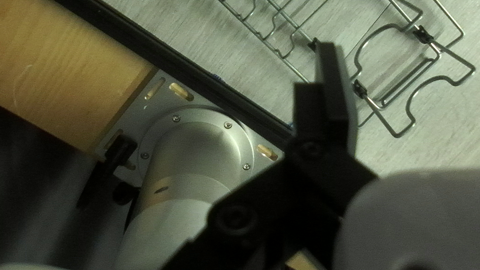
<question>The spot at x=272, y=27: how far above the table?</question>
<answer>0.0 cm</answer>
